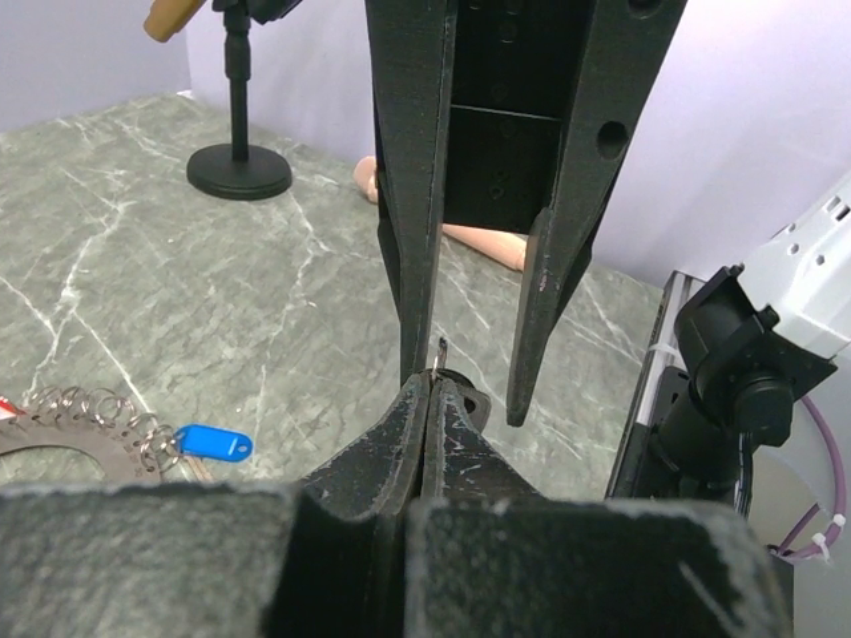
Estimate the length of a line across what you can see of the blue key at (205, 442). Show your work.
Actual size ≈ 4.8 cm
Opposite edges: (173, 436), (251, 451)
Size in the image = √((251 - 173)² + (451 - 436)²) = 79 px
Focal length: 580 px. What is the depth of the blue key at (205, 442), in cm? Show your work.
Distance = focal length × actual size / size in the image = 580 × 4.8 / 79 = 35.2 cm
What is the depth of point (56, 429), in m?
0.349
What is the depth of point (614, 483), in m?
0.412
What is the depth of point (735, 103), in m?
0.549
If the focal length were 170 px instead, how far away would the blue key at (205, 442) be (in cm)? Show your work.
Distance = focal length × actual size / size in the image = 170 × 4.8 / 79 = 10.3 cm
